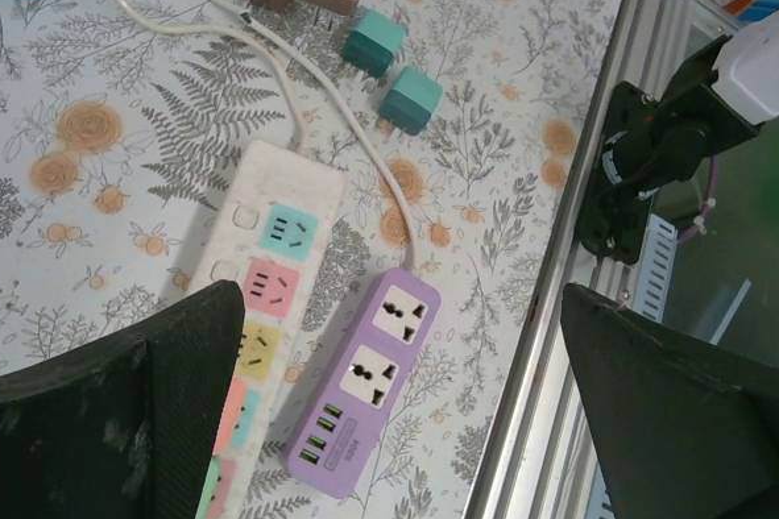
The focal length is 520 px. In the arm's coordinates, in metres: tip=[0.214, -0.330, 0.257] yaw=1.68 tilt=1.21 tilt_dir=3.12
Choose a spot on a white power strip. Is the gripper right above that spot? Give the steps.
White power strip: pixel (270, 236)
Spot straight below the gripper: (293, 353)
Gap right in the image: about -0.025 m
Gap up in the image: about 0.076 m
Image right, in the arm's axes = (cos(yaw), sin(yaw)) = (cos(1.68), sin(1.68)) = (-0.109, 0.994)
Image up, in the arm's axes = (-sin(yaw), cos(yaw)) = (-0.994, -0.109)
Move = gap right * image right + gap up * image up = -0.025 * (-0.109, 0.994) + 0.076 * (-0.994, -0.109) = (-0.073, -0.033) m
Goal = tip + move = (0.214, -0.330) + (-0.073, -0.033) = (0.141, -0.363) m
Distance to move = sqrt((-0.073)^2 + (-0.033)^2) = 0.080 m
Lined up (within 0.02 m)? 0.080 >= 0.02, so no
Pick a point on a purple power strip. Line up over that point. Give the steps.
Purple power strip: pixel (335, 437)
Spot straight below the gripper: (293, 353)
Gap right in the image: about 0.028 m
Gap up in the image: about -0.056 m
Image right, in the arm's axes = (cos(yaw), sin(yaw)) = (cos(1.68), sin(1.68)) = (-0.109, 0.994)
Image up, in the arm's axes = (-sin(yaw), cos(yaw)) = (-0.994, -0.109)
Move = gap right * image right + gap up * image up = 0.028 * (-0.109, 0.994) + (-0.056) * (-0.994, -0.109) = (0.053, 0.034) m
Goal = tip + move = (0.214, -0.330) + (0.053, 0.034) = (0.267, -0.296) m
Distance to move = sqrt(0.053^2 + 0.034^2) = 0.063 m
Lined up before the move (within 0.02 m)? 0.063 >= 0.02, so no
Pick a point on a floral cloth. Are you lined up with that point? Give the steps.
Floral cloth: pixel (115, 124)
Spot straight below the gripper: (293, 353)
Gap right in the image: about -0.141 m
Gap up in the image: about 0.157 m
Image right, in the arm's axes = (cos(yaw), sin(yaw)) = (cos(1.68), sin(1.68)) = (-0.109, 0.994)
Image up, in the arm's axes = (-sin(yaw), cos(yaw)) = (-0.994, -0.109)
Move = gap right * image right + gap up * image up = -0.141 * (-0.109, 0.994) + 0.157 * (-0.994, -0.109) = (-0.141, -0.157) m
Goal = tip + move = (0.214, -0.330) + (-0.141, -0.157) = (0.073, -0.487) m
Distance to move = sqrt((-0.141)^2 + (-0.157)^2) = 0.211 m
Lined up (within 0.02 m)? 0.211 >= 0.02, so no
